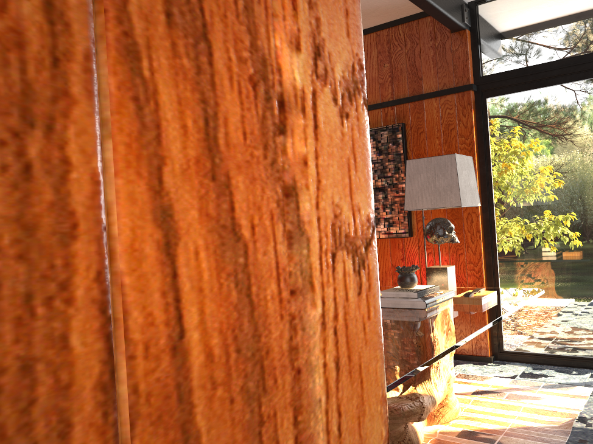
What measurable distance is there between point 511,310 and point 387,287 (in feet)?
3.53

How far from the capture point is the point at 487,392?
3164mm

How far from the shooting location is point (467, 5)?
388 centimetres

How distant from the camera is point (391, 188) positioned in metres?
4.15

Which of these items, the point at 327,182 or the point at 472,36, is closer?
the point at 327,182

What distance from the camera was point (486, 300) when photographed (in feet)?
8.20

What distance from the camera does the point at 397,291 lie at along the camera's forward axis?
260 centimetres

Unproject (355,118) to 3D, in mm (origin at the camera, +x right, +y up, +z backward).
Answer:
(28, 49, -255)

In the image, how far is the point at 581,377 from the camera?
132 inches

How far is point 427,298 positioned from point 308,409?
238 centimetres

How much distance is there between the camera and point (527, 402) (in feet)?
9.72

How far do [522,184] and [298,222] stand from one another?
3848 mm

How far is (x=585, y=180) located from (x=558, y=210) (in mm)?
251

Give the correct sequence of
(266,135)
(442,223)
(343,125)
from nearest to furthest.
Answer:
(266,135), (343,125), (442,223)

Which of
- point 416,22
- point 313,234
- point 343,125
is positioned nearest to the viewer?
point 313,234

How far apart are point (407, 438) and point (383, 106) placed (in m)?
2.61

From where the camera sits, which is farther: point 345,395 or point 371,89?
point 371,89

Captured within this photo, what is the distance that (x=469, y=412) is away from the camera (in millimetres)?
2856

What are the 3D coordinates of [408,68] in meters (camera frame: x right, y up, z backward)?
(0.85, 1.17, -4.10)

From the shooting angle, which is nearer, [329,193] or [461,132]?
[329,193]

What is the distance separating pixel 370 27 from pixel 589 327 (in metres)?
2.69

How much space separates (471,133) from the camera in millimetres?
3836

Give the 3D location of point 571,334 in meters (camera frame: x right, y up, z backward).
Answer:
(1.82, -0.74, -3.57)
